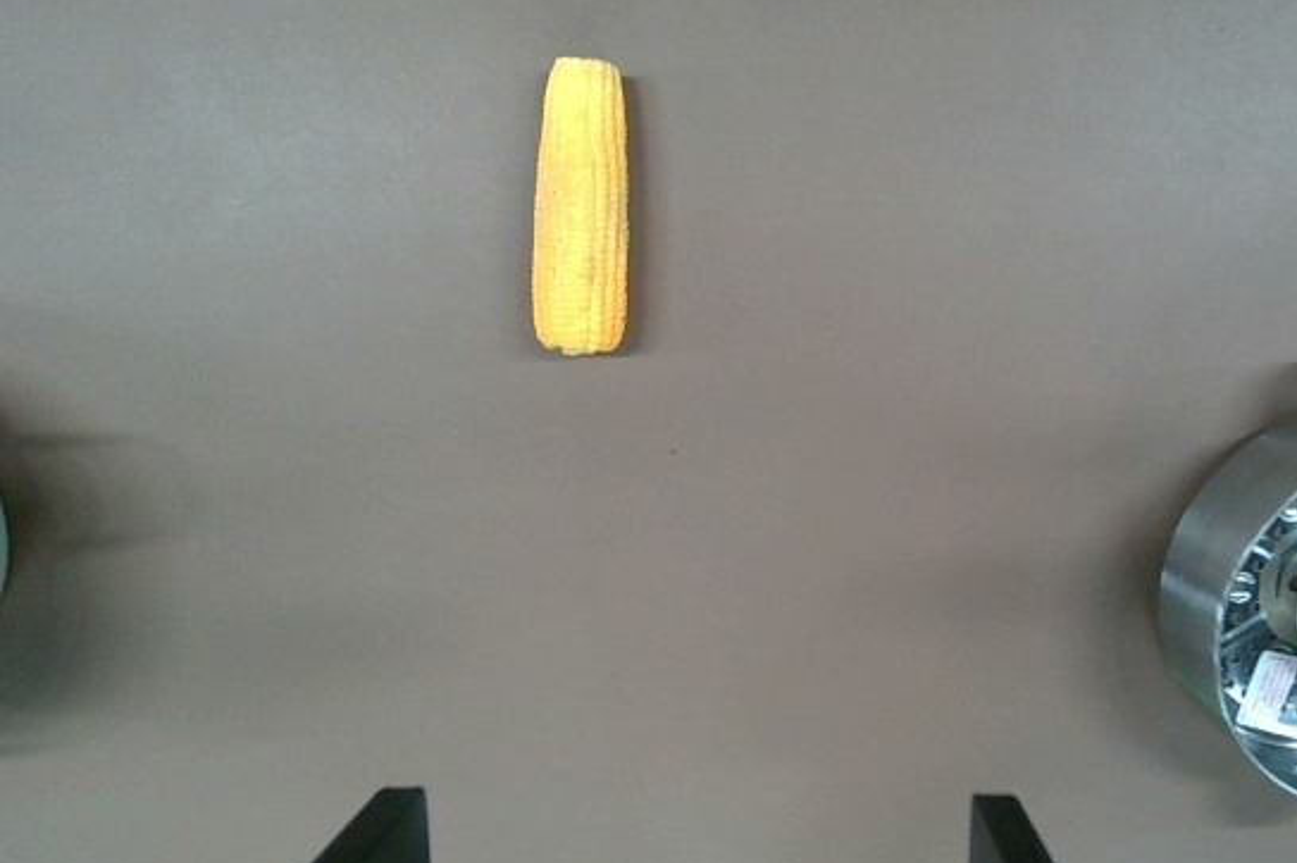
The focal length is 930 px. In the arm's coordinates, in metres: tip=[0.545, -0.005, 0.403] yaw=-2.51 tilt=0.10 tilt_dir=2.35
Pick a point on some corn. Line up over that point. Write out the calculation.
Corn: pixel (580, 263)
Where the gripper would land: (733, 433)
Error right in the image ≈ -0.078 m
Error up in the image ≈ 0.102 m
Image right, in the arm's axes = (cos(yaw), sin(yaw)) = (cos(-2.51), sin(-2.51)) = (-0.807, -0.590)
Image up, in the arm's axes = (-sin(yaw), cos(yaw)) = (0.590, -0.807)
Move = error right × image right + error up × image up = -0.078 × (-0.807, -0.590) + 0.102 × (0.590, -0.807) = (0.123, -0.036) m
Target = tip + move = (0.545, -0.005) + (0.123, -0.036) = (0.668, -0.041) m
Length of the move = √(0.123² + (-0.036)²) = 0.128 m
Already lined up (within 0.02 m)? 0.128 ≥ 0.02, so no
